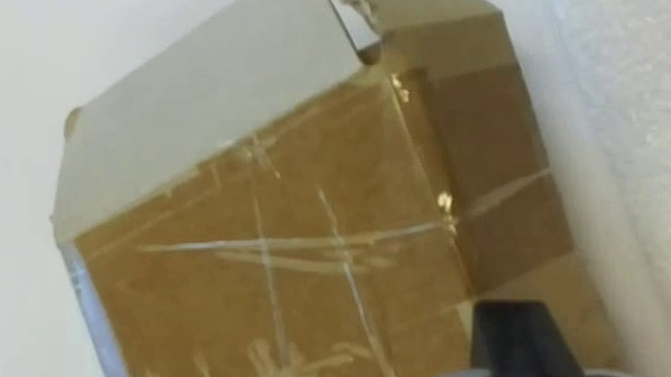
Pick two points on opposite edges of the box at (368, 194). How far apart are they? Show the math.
Physical span ≈ 12.8 cm
Opposite edges: (79, 295), (537, 136)
Apparent span = √((537 - 79)² + (295 - 136)²) = 485 px
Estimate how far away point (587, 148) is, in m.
0.214
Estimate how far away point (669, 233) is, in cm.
20.8
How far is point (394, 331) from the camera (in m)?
0.181
